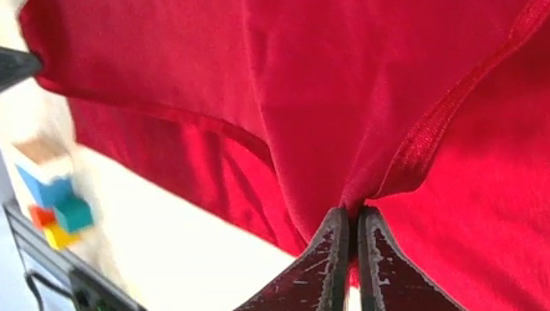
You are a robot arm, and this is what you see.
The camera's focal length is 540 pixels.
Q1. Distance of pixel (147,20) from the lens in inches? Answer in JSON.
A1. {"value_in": 14.2}

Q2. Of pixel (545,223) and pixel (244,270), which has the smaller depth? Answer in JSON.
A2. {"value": "pixel (545,223)"}

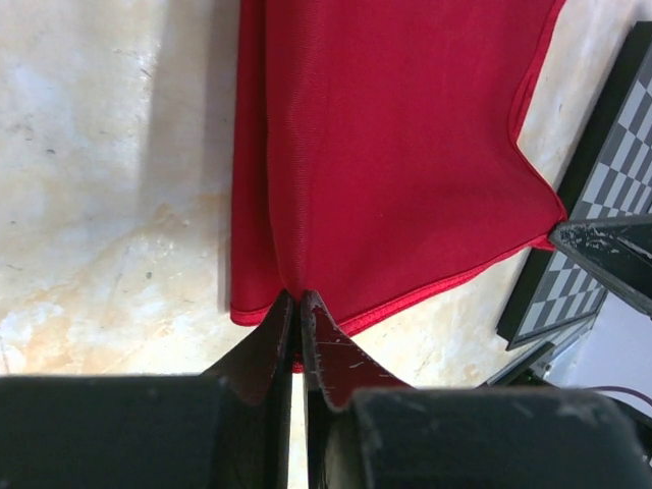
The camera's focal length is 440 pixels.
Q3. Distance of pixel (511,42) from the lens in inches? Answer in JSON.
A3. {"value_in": 10.3}

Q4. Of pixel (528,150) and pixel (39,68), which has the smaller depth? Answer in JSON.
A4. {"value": "pixel (39,68)"}

